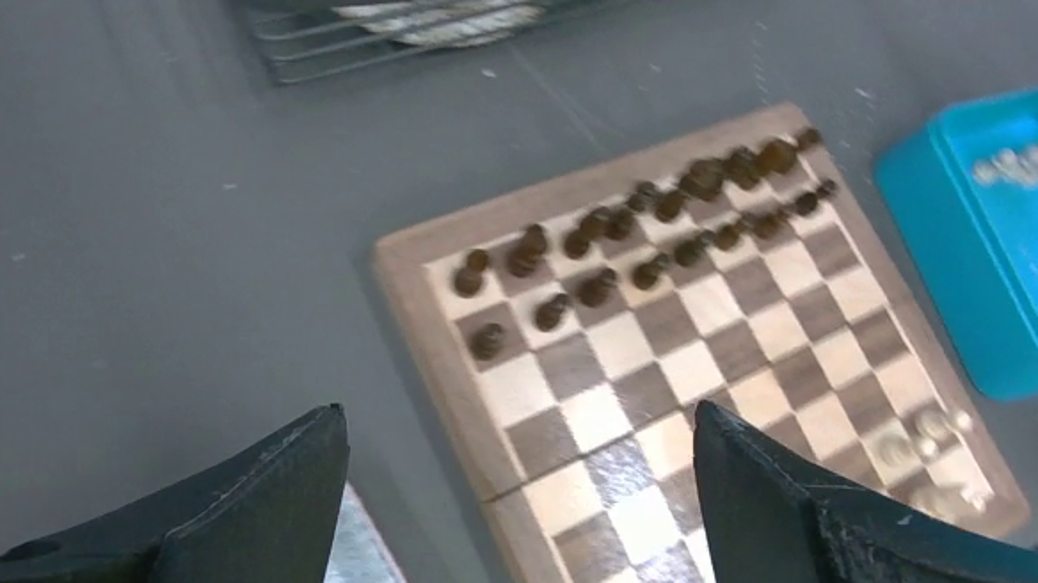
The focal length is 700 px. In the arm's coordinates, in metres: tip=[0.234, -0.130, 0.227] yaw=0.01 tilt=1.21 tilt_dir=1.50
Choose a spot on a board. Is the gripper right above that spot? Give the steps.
Board: at (797, 327)
Where the gripper would land: (427, 507)
Offset right in the image ≈ 0.203 m
Offset up in the image ≈ 0.102 m
Image right, in the arm's axes = (cos(yaw), sin(yaw)) = (cos(0.01), sin(0.01)) = (1.000, 0.010)
Image up, in the arm's axes = (-sin(yaw), cos(yaw)) = (-0.010, 1.000)
Move = offset right · image right + offset up · image up = 0.203 · (1.000, 0.010) + 0.102 · (-0.010, 1.000) = (0.202, 0.104) m
Target = tip + move = (0.234, -0.130) + (0.202, 0.104) = (0.436, -0.026) m
Length of the move = √(0.202² + 0.104²) = 0.227 m
Lined up (within 0.02 m)? 0.227 ≥ 0.02, so no
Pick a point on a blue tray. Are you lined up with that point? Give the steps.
Blue tray: at (990, 247)
Where the gripper would land: (427, 507)
Offset right in the image ≈ 0.322 m
Offset up in the image ≈ 0.153 m
Image right, in the arm's axes = (cos(yaw), sin(yaw)) = (cos(0.01), sin(0.01)) = (1.000, 0.010)
Image up, in the arm's axes = (-sin(yaw), cos(yaw)) = (-0.010, 1.000)
Move = offset right · image right + offset up · image up = 0.322 · (1.000, 0.010) + 0.153 · (-0.010, 1.000) = (0.320, 0.156) m
Target = tip + move = (0.234, -0.130) + (0.320, 0.156) = (0.554, 0.026) m
Length of the move = √(0.320² + 0.156²) = 0.356 m
Lined up (within 0.02 m)? 0.356 ≥ 0.02, so no
